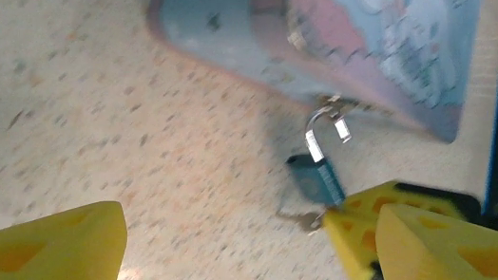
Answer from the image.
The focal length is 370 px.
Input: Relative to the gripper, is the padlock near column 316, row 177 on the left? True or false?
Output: False
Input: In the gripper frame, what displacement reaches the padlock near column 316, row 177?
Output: 3.1 centimetres right, 4.6 centimetres down and 7.1 centimetres forward
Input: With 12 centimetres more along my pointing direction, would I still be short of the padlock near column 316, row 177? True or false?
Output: False
